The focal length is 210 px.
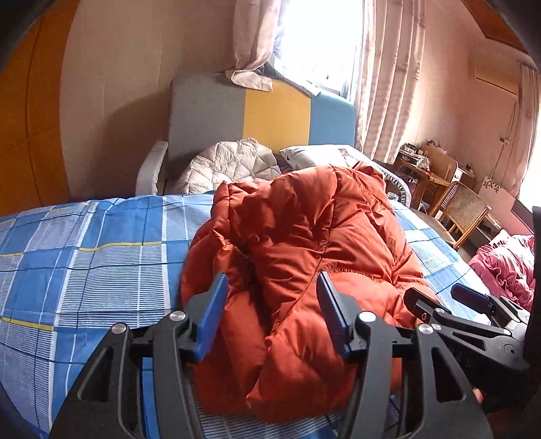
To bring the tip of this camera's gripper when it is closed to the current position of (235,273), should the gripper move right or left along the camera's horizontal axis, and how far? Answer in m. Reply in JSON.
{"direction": "left", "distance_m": 0.030}

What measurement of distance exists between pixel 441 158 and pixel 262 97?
6.412 feet

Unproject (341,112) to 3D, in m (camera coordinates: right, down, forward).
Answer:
(0.453, -0.720, 1.124)

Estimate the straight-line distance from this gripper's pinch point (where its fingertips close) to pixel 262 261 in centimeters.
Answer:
5.0

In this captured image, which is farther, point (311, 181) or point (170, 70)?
point (170, 70)

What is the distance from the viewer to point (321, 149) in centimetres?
88.9

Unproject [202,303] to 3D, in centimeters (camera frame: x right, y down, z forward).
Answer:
(-3.1, 3.6, 8.8)

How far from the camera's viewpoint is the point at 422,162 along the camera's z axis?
1512 mm

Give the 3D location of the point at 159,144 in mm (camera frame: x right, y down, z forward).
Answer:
(-510, -377, 813)

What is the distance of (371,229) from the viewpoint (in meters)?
0.201

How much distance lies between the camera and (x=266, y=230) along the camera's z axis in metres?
0.202

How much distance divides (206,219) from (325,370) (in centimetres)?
34.2

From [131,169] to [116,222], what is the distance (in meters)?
1.136

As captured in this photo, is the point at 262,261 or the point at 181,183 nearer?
the point at 262,261

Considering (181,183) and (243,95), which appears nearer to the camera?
(181,183)

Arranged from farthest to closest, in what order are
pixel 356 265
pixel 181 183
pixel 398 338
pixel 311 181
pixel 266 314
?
pixel 181 183 > pixel 311 181 > pixel 356 265 > pixel 266 314 > pixel 398 338

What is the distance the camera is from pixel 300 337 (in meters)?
0.111

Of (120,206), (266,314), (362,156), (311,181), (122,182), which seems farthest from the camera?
(122,182)

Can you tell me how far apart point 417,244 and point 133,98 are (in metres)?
1.577

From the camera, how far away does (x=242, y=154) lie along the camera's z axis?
0.847 meters

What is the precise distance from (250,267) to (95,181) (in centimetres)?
161.5

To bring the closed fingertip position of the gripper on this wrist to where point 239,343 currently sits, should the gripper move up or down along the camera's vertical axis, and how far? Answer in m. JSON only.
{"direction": "down", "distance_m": 0.044}

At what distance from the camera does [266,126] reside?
3.275 feet

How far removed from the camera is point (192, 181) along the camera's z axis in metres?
0.680

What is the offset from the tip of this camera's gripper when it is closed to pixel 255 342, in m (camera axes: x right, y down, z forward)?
(-0.009, 0.043, -0.008)

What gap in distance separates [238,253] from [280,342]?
105 mm

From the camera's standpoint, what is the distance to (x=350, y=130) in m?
1.198
